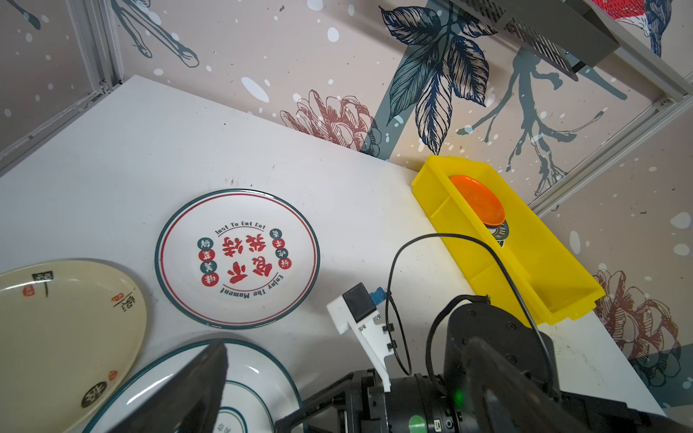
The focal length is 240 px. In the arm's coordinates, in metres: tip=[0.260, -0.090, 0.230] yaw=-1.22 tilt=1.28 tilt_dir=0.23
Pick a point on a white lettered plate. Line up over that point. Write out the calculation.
White lettered plate: at (261, 397)
Spot straight below the gripper: (254, 427)
Offset right in the picture ≈ 0.001 m
Offset up in the picture ≈ 0.021 m
Picture right, in the arm's axes = (cos(yaw), sin(yaw)) = (cos(-1.22), sin(-1.22)) = (0.344, -0.939)
Picture up, in the arm's axes = (-sin(yaw), cos(yaw)) = (0.939, 0.344)
Move = offset right × picture right + offset up × picture up = 0.001 × (0.344, -0.939) + 0.021 × (0.939, 0.344) = (0.020, 0.006) m
Target = tip + move = (0.260, -0.090) + (0.020, 0.006) = (0.280, -0.084) m
Distance to move = √(0.020² + 0.006²) = 0.021 m
Already lined up (within 0.02 m)? 0.021 ≥ 0.02, so no
